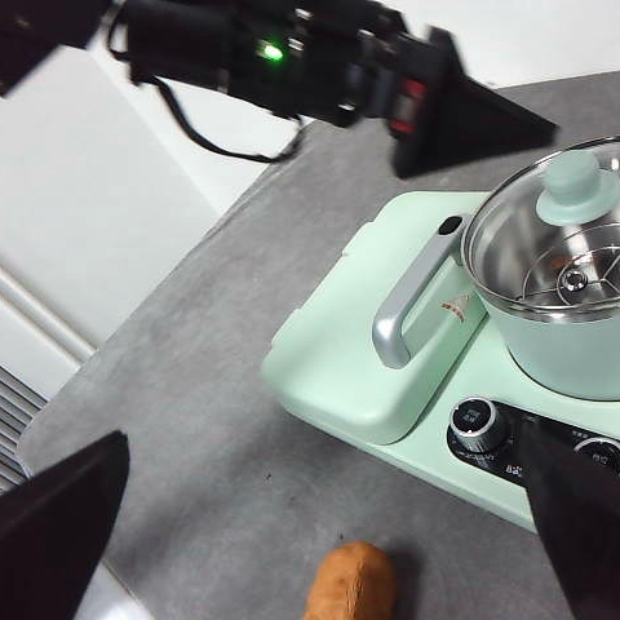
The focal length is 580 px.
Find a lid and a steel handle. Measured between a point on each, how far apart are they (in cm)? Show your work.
Lid: pixel (611, 222), depth: about 34.8 cm
Steel handle: pixel (386, 332), depth: about 42.6 cm
Difference across the image: about 14.3 cm
Depth difference = 42.6 - 34.8 = 7.8 cm
Distance = sqrt(difference across the image^2 + depth difference^2) = sqrt(14.3^2 + 7.8^2) = 16.3 cm
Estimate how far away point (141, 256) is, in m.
1.634
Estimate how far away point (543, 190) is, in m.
0.393
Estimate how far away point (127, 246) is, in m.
1.602
